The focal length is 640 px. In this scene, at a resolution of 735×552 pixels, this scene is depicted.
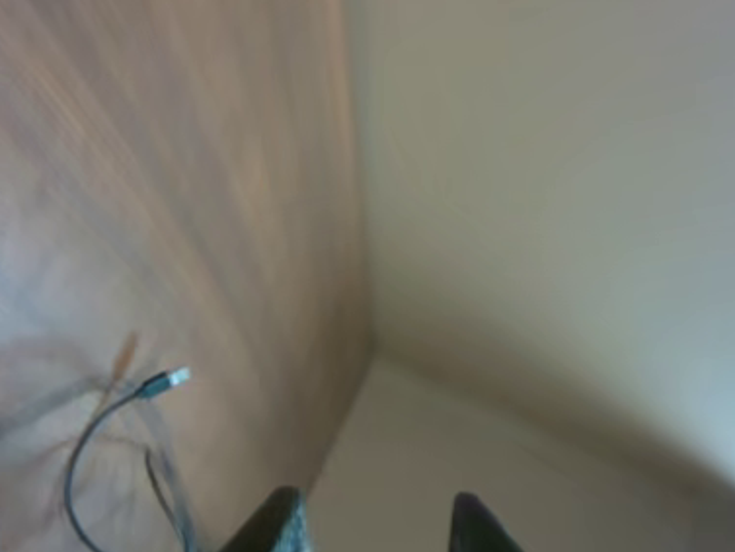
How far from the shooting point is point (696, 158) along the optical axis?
494 mm

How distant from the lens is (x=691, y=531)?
1049 mm

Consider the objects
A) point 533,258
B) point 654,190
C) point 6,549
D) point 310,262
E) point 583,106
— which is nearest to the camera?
point 6,549

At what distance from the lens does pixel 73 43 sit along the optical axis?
273mm

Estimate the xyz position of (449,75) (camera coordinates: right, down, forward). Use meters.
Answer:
(0.070, -0.170, 0.538)

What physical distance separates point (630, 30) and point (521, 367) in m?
0.618

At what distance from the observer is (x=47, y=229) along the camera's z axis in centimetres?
29.7

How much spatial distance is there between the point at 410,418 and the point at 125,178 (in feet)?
2.978

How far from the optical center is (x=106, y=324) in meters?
0.366

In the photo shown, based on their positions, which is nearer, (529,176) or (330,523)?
(529,176)

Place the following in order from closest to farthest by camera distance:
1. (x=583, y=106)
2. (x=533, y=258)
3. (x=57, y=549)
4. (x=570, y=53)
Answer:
1. (x=57, y=549)
2. (x=570, y=53)
3. (x=583, y=106)
4. (x=533, y=258)

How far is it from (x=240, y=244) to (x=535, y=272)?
379 mm

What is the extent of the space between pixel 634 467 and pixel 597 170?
0.732 metres

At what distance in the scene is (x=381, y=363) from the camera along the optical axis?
3.931 feet

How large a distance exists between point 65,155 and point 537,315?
0.639 metres

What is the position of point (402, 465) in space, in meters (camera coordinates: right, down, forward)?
(0.064, 0.340, 1.125)

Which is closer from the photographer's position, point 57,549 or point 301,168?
point 57,549

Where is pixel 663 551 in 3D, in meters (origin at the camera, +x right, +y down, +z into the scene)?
(0.506, 0.469, 1.045)

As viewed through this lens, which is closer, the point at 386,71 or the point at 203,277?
the point at 203,277

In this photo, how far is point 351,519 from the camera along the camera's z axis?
1.085 metres

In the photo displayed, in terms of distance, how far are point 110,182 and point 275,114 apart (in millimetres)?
173

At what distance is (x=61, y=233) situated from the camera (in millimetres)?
306

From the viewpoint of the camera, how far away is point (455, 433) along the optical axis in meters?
1.147
